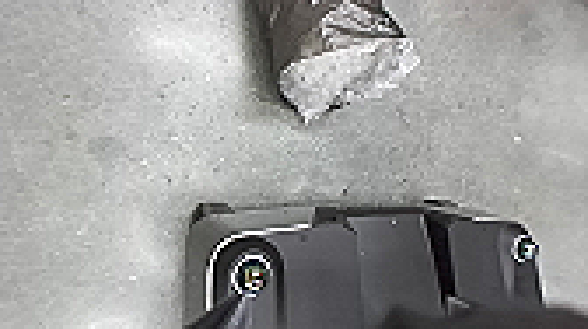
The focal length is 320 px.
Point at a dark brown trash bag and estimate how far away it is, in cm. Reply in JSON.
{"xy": [323, 33], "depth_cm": 56.0}
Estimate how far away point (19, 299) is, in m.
0.58
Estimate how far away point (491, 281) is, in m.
0.59
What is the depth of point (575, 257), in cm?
118.0
